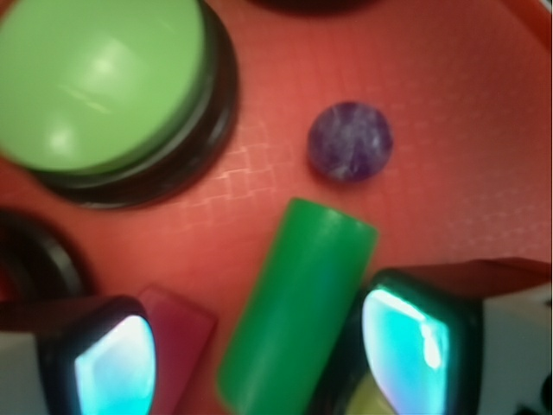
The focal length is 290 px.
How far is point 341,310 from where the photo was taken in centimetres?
7.8

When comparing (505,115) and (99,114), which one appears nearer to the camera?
(99,114)

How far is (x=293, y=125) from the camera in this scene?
10.6 centimetres

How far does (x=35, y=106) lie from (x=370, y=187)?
0.108m

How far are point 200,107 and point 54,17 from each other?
4.8 cm

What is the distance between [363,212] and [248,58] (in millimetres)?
72

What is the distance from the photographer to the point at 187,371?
0.096 m

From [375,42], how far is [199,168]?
0.085m

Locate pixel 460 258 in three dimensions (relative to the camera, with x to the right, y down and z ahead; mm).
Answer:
(76, 18, 106)

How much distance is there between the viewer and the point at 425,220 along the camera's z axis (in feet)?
0.347

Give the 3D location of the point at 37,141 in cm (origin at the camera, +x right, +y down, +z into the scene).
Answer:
(-6.0, -1.9, 7.1)

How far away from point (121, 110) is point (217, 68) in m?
0.032

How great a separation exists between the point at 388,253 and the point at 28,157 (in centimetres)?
11.8

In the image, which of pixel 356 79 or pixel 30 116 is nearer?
pixel 30 116

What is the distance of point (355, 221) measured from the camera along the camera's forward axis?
0.076 metres

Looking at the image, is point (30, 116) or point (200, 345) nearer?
point (30, 116)

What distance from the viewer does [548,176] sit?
109 millimetres

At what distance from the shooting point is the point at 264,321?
0.079 metres

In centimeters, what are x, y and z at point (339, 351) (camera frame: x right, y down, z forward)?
(2.4, 4.3, 8.6)

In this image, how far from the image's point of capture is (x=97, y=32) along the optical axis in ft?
0.236

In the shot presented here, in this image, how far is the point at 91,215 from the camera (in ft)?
0.333
